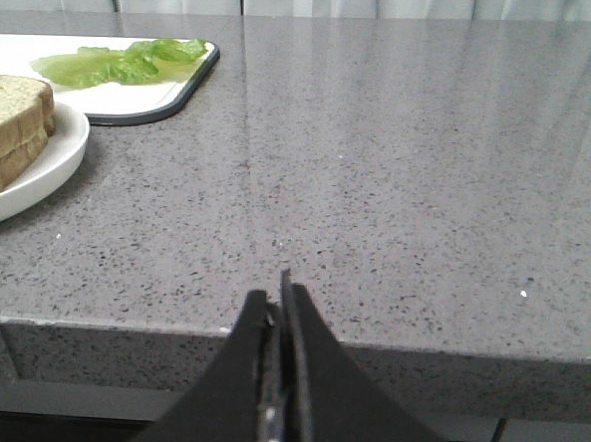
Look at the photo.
Q: Along the approach direction, how far is the bread near (x=3, y=112) past the fingertips?
A: It's 19.5 cm.
Q: Looking at the gripper, is the bread near (x=3, y=112) off to its left or its right?
A: Hmm, left.
